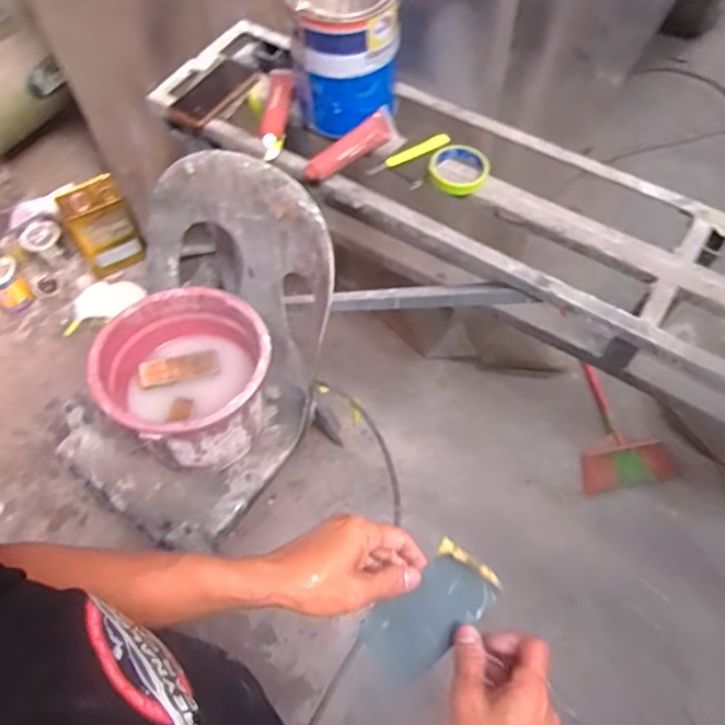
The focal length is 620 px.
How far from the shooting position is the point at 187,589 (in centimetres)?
44.8

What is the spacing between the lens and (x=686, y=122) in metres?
2.29

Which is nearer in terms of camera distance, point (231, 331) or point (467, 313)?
point (231, 331)

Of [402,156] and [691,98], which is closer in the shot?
[402,156]

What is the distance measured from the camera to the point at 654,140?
2223 mm

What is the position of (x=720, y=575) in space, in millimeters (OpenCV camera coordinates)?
(859, 512, 1495)

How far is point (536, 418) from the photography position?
1673 mm

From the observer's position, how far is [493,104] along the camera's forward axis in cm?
113.0

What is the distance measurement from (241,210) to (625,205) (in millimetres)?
1377

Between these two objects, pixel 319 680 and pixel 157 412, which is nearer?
pixel 157 412

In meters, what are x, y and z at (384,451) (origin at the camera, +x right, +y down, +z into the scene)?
(0.059, 0.236, 1.648)

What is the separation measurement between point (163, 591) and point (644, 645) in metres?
1.34

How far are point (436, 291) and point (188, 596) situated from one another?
29.08 inches

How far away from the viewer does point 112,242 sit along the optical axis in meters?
1.91

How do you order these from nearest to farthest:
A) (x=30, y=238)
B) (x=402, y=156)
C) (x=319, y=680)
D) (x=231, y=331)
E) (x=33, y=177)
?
(x=402, y=156), (x=231, y=331), (x=319, y=680), (x=30, y=238), (x=33, y=177)

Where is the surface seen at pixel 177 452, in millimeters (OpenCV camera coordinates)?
(-308, 151, 1038)

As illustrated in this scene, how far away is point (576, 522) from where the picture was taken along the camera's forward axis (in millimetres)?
1555

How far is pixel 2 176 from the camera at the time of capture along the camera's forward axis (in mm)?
2211

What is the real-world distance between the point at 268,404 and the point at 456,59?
0.71m

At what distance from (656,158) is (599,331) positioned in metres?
1.25

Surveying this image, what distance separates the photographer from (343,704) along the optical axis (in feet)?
4.46

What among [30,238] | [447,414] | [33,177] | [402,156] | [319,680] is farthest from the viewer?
[33,177]

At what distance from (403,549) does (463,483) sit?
1.13 m
